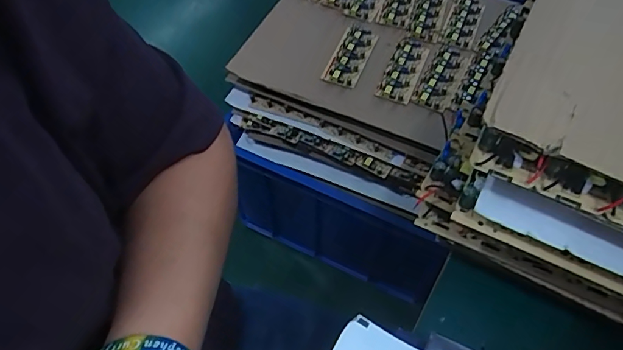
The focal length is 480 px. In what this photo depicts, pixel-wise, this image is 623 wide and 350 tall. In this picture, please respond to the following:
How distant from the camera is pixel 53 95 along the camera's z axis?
0.742 ft

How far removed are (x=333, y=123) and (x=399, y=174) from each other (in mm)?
143

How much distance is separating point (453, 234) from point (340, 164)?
54.5 cm

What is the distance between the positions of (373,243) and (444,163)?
63.2cm

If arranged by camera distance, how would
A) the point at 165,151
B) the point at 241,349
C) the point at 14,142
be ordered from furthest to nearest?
the point at 241,349 → the point at 165,151 → the point at 14,142

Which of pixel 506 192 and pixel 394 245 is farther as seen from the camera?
pixel 394 245

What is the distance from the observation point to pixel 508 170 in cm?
23.7

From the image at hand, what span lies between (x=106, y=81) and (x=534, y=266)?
273 mm

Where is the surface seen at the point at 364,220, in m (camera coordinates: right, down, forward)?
(0.098, 0.084, 0.874)

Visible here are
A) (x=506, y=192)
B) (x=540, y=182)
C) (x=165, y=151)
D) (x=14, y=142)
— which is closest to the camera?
(x=14, y=142)

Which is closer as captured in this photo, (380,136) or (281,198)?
(380,136)

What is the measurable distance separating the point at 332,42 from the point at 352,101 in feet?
0.53

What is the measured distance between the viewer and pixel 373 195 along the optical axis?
35.18 inches

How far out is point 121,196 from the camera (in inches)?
12.31

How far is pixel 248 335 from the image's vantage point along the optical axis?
460 mm

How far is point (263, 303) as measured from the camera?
1.669 feet

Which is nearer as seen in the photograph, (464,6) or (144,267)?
(144,267)

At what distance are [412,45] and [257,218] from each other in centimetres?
51.4

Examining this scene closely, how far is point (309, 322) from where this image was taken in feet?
1.60

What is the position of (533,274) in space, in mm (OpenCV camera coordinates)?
(142, 63, 296)

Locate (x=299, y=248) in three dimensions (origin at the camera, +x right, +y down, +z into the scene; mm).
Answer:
(-29, 183, 1179)

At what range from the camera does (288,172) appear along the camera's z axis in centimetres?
89.0

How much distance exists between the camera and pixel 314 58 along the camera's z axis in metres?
0.97
